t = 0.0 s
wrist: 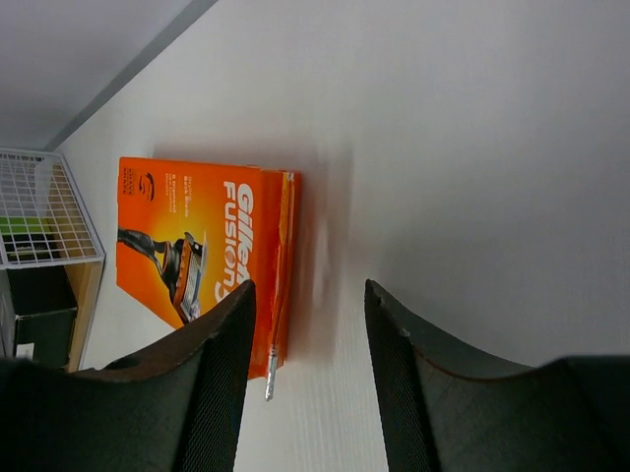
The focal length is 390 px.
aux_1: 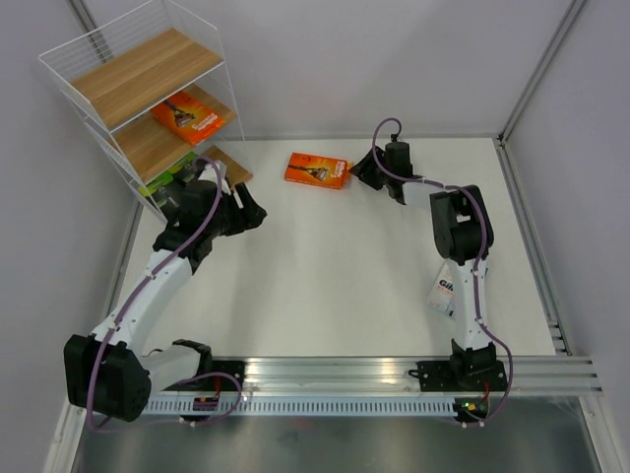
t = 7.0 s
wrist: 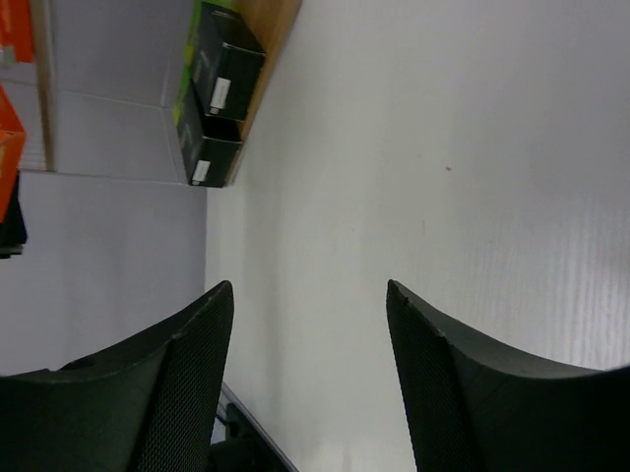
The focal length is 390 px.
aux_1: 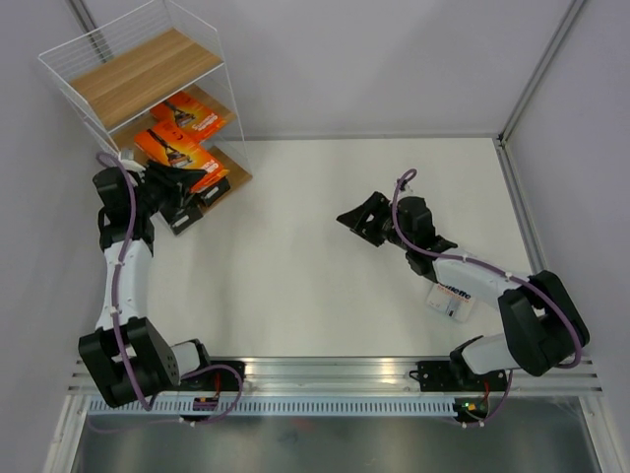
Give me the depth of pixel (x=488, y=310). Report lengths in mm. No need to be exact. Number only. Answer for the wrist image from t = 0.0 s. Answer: 125
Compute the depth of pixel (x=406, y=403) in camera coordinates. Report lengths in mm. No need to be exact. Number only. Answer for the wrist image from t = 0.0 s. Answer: 82
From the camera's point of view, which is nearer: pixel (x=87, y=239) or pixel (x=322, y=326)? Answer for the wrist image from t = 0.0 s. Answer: pixel (x=322, y=326)
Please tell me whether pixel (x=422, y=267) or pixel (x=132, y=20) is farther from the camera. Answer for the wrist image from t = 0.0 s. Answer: pixel (x=132, y=20)
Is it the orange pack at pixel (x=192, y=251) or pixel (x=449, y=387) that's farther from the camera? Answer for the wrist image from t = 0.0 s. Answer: orange pack at pixel (x=192, y=251)
